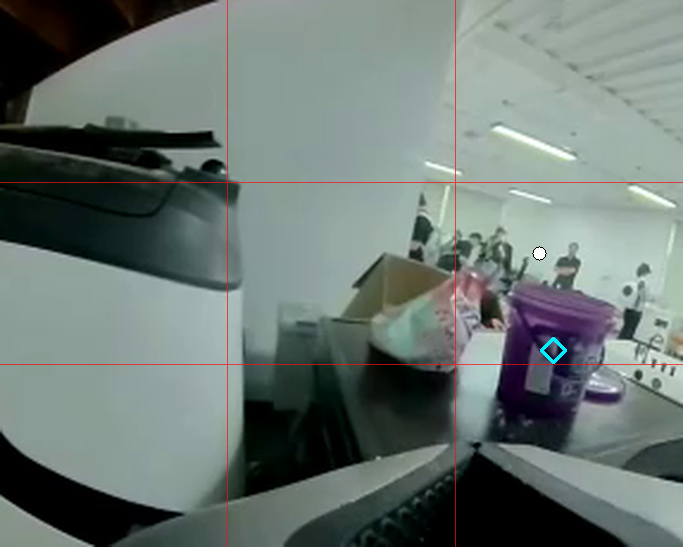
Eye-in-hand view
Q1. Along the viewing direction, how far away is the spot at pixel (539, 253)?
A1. 13.9 ft

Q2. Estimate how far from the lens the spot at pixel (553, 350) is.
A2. 1.4 ft

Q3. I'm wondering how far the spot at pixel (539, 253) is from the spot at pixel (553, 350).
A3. 14.7 ft

